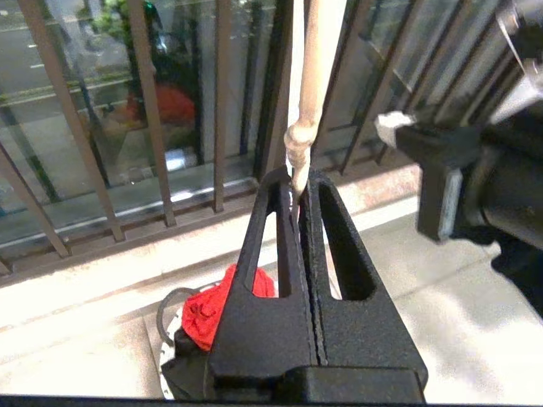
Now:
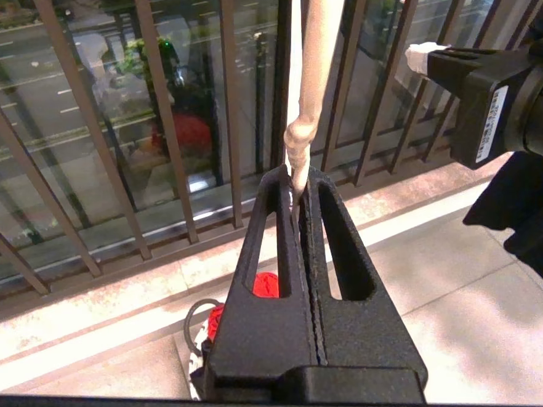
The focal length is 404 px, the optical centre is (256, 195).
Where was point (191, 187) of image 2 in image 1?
[170, 164]
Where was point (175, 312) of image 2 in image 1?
[147, 297]
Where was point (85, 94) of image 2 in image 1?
[53, 51]
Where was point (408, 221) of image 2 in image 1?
[391, 212]
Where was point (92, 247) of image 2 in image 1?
[59, 224]
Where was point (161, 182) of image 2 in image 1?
[138, 157]
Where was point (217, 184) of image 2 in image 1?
[198, 163]
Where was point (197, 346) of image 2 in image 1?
[170, 336]
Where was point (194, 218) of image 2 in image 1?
[172, 199]
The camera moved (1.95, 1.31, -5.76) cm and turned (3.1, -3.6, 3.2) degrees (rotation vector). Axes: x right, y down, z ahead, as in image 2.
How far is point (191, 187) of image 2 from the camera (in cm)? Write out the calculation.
Match in image 1: (170, 164)
Lens distortion: small
With the camera's turn undone = (170, 164) rotated by (-3.1, 3.6, -3.2) degrees = (195, 190)
Disparity in x = 195 - 191 = 4 px, too small to triangulate
Depth by eye ≈ 100.5 cm
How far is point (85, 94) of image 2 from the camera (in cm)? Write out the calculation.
Match in image 1: (53, 51)
Lens distortion: small
With the camera's turn undone = (53, 51) rotated by (-3.1, 3.6, -3.2) degrees = (80, 89)
Disparity in x = 80 - 85 = -5 px, too small to triangulate
Depth by eye ≈ 68.6 cm
